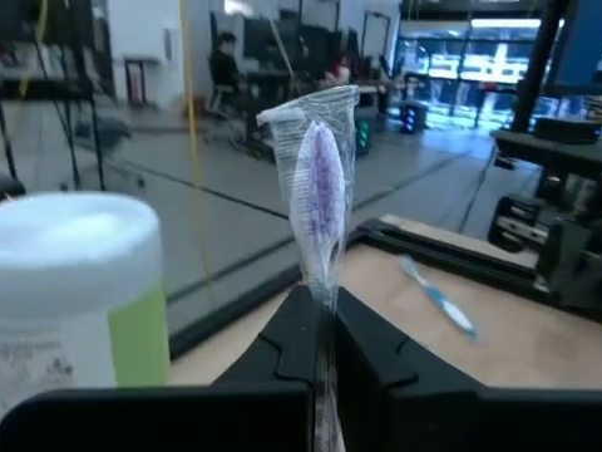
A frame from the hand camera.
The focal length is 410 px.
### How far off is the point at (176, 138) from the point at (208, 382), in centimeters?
543.8 centimeters

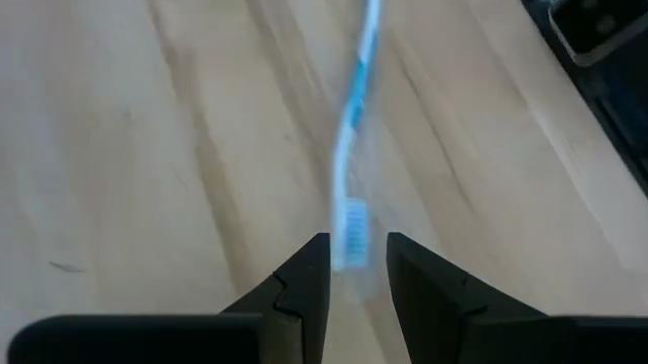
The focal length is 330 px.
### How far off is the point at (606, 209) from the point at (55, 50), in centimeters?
28.9 centimeters

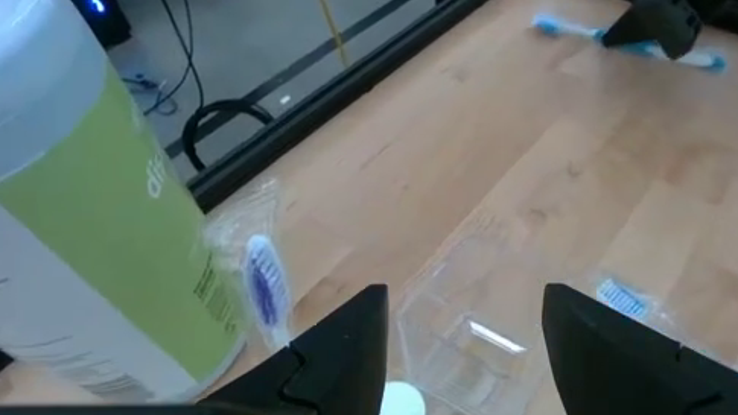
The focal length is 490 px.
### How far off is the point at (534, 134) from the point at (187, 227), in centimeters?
28.0 centimeters

